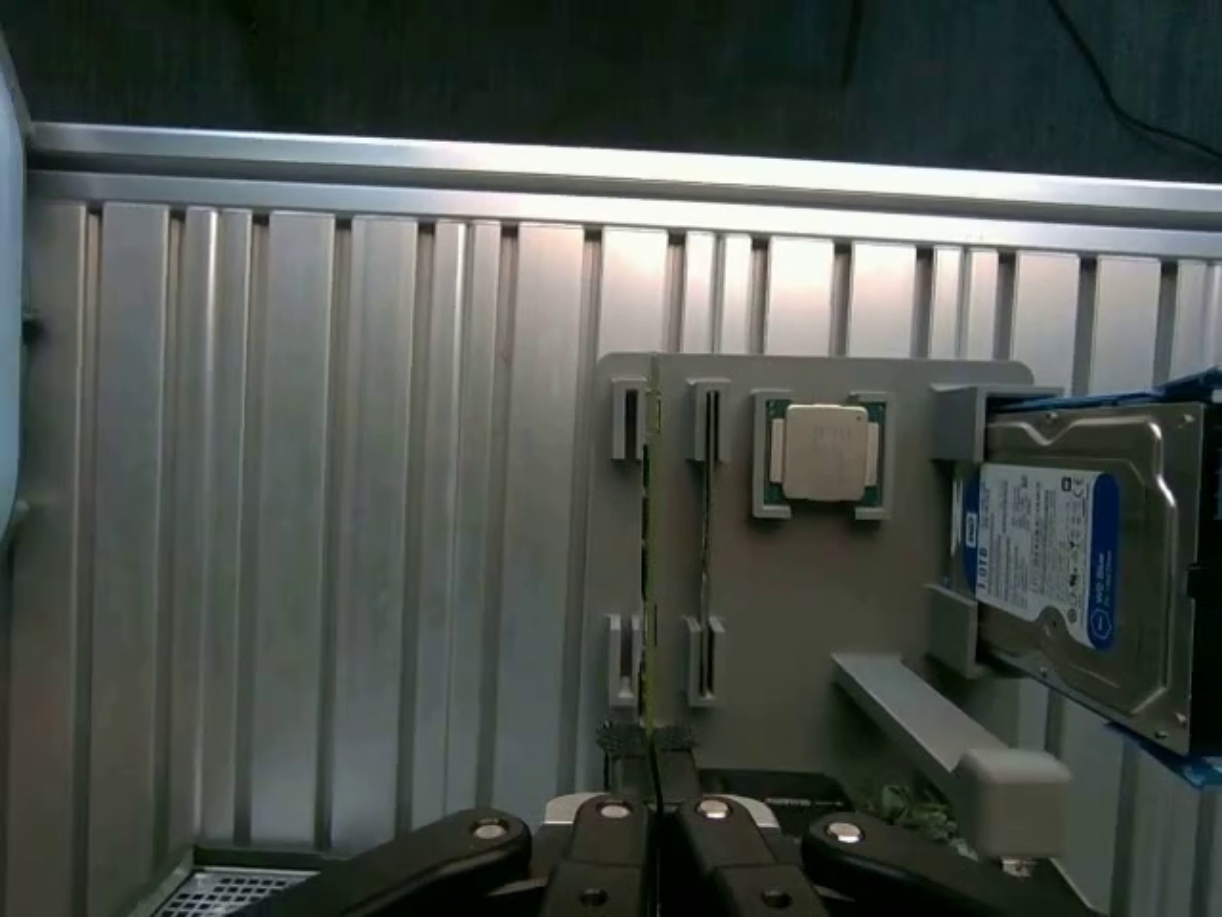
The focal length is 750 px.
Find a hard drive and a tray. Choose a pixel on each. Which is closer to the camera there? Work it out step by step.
Hard drive: at (1070, 554), depth ≈ 26.0 cm
Tray: at (802, 612), depth ≈ 35.6 cm
Comparison: 26.0 < 35.6
Closer to the camera: hard drive
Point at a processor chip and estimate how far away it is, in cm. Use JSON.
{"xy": [825, 453], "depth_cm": 34.0}
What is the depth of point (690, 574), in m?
0.354
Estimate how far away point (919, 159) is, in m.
1.229
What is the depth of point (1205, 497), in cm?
20.8
